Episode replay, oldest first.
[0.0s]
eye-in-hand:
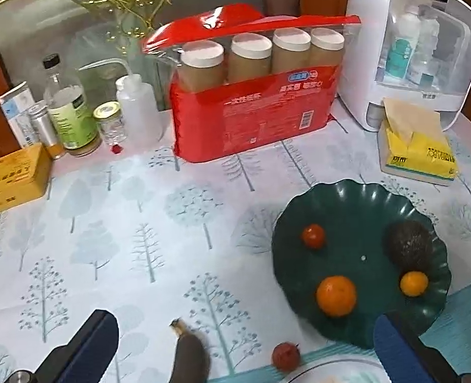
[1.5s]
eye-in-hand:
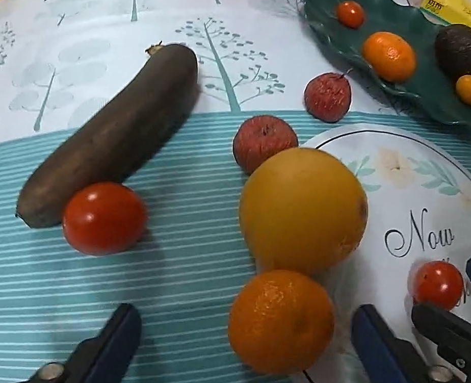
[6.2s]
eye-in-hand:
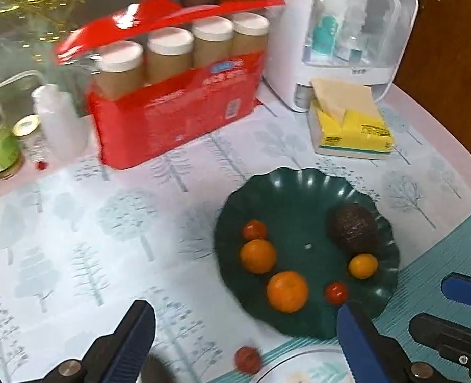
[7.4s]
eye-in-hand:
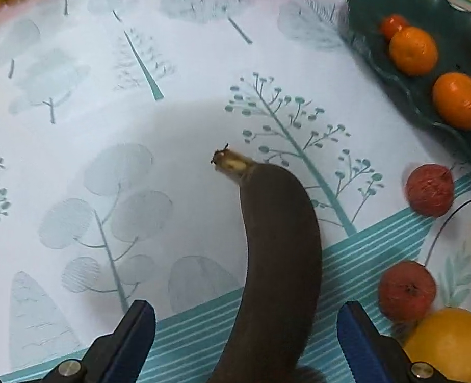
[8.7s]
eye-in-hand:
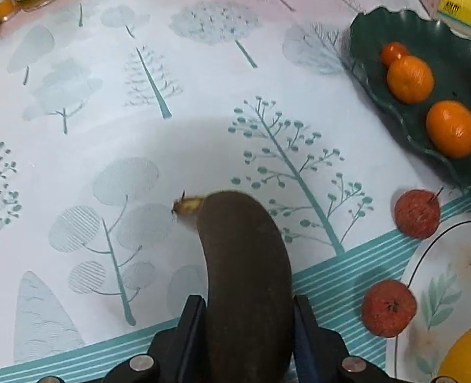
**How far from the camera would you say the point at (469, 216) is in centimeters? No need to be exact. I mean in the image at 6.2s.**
45

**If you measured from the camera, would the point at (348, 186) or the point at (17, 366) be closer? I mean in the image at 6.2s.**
point at (17, 366)

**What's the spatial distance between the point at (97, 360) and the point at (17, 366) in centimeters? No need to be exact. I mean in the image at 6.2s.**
33

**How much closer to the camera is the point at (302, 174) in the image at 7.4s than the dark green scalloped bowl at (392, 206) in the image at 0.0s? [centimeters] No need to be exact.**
23

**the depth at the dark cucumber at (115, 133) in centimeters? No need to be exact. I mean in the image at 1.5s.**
13

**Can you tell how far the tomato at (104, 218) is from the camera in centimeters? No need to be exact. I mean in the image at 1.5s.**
11

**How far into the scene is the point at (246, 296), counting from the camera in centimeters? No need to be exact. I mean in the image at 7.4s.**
13

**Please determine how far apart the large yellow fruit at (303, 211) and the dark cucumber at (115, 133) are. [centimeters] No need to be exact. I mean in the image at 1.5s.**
9

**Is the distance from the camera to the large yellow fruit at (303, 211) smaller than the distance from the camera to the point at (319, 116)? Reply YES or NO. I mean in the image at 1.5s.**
YES.

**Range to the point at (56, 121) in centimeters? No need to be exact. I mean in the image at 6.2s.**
41

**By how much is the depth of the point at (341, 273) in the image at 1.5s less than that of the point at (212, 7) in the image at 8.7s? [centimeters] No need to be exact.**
15

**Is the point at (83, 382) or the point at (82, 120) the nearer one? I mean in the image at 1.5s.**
point at (83, 382)

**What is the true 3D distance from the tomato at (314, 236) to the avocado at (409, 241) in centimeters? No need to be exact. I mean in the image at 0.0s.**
12

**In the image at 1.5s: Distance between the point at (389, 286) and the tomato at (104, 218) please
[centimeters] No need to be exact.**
13

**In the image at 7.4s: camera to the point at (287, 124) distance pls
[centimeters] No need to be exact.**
19

